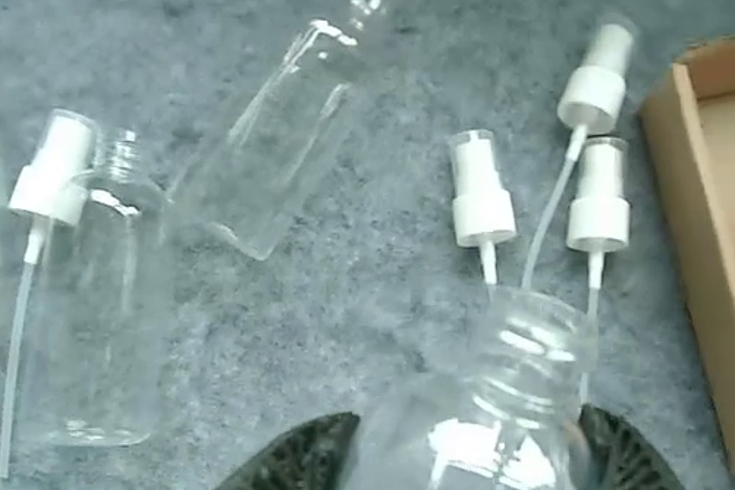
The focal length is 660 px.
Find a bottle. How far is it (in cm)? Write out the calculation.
Location: (248, 181)
Endpoints: (210, 231), (381, 22)
Span in the image = sqrt((381 - 210)^2 + (231 - 22)^2) = 270 px
True span: about 11.1 cm
Distance from the camera = focal length * true span / span in the image = 660 * 11.1 / 270 = 27.1 cm
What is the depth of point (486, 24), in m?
0.28
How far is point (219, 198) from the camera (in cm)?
26.4
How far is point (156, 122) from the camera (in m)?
0.27
